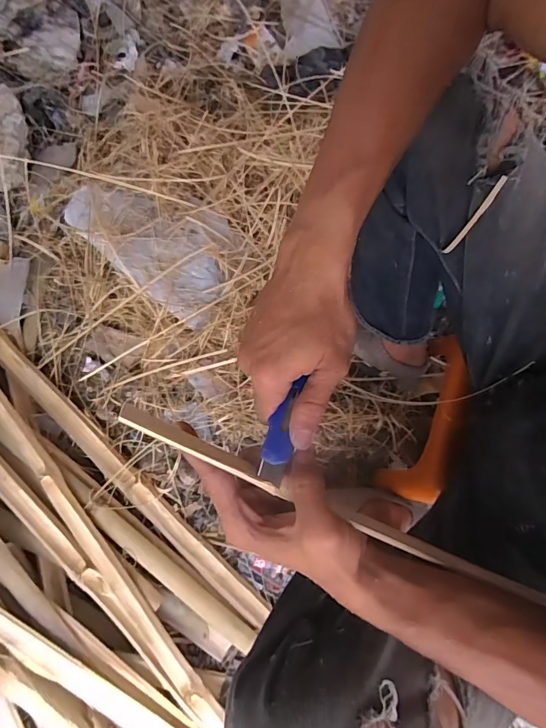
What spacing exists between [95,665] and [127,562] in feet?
0.497

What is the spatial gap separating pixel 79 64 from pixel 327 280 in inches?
40.19

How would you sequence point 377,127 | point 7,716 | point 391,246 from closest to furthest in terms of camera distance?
point 377,127 → point 391,246 → point 7,716

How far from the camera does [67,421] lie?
0.788 meters

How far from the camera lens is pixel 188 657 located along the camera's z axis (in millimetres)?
705

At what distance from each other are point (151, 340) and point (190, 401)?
135 millimetres

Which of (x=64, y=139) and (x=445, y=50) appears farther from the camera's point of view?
(x=64, y=139)

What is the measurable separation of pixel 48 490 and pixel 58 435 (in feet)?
0.423

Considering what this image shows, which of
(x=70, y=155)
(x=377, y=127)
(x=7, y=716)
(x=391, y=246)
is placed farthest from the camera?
(x=70, y=155)

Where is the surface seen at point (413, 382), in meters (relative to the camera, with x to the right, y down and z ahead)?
(0.268, 0.036, 0.792)

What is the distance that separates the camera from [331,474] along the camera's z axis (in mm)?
771

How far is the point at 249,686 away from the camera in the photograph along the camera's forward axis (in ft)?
1.012

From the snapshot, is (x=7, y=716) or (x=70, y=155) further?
(x=70, y=155)

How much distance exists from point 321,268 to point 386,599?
0.781ft

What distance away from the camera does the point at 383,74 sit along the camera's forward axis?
0.919 feet

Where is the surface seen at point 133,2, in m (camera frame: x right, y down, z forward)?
(-0.323, -0.838, 0.963)

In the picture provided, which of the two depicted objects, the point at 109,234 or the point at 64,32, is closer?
the point at 109,234

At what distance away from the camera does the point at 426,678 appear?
0.304m

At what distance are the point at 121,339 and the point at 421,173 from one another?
63.2 cm

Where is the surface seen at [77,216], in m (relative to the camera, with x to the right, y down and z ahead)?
(-0.370, -0.279, 0.786)

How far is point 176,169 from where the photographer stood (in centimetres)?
75.0

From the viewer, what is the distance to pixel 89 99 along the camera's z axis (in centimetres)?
92.6

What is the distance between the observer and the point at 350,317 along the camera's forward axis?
0.992 ft
